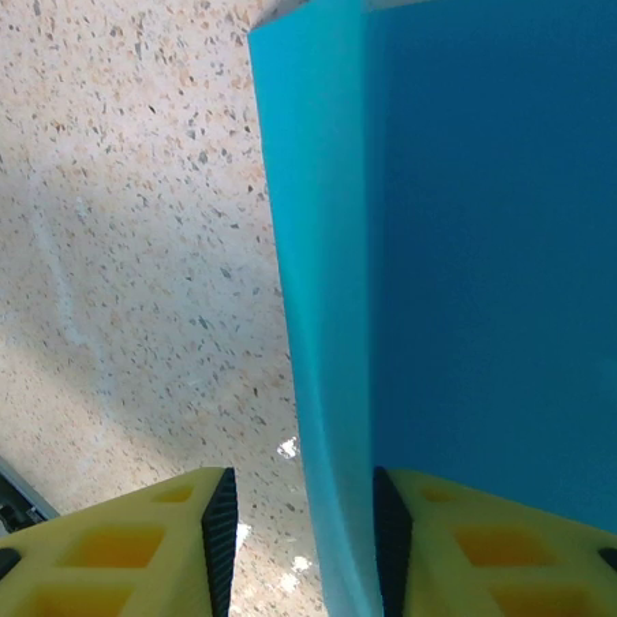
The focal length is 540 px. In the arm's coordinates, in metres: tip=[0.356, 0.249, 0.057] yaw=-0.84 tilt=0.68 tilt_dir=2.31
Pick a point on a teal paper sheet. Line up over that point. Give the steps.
Teal paper sheet: pixel (500, 165)
Spot straight below the gripper: (428, 372)
Error right in the image ≈ 0.009 m
Error up in the image ≈ 0.049 m
Image right, in the arm's axes = (cos(yaw), sin(yaw)) = (cos(-0.84), sin(-0.84)) = (0.667, -0.745)
Image up, in the arm's axes = (-sin(yaw), cos(yaw)) = (0.745, 0.667)
Move = error right × image right + error up × image up = 0.009 × (0.667, -0.745) + 0.049 × (0.745, 0.667) = (0.043, 0.026) m
New position = tip + move = (0.356, 0.249) + (0.043, 0.026) = (0.399, 0.275) m
Distance to move = √(0.043² + 0.026²) = 0.050 m
Lined up already (within 0.02 m)? 0.050 ≥ 0.02, so no
